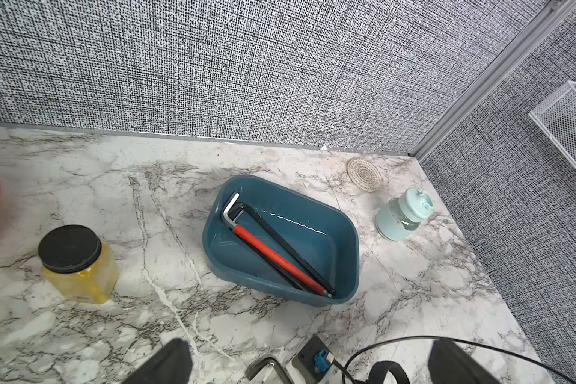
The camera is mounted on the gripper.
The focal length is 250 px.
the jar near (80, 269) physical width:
6.5 centimeters
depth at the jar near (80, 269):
23.4 centimeters
